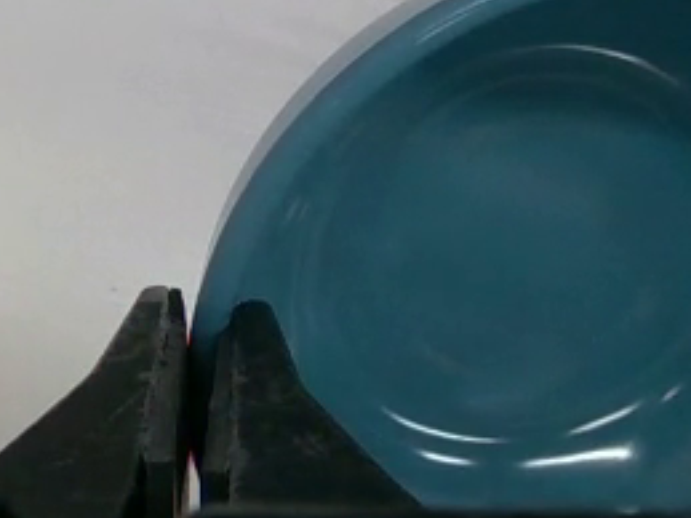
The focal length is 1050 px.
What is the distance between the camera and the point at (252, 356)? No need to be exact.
11 cm or so.

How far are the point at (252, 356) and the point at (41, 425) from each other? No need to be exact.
roughly 3 cm

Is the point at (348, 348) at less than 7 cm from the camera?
No.

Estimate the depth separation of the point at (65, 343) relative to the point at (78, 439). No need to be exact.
34 cm farther.

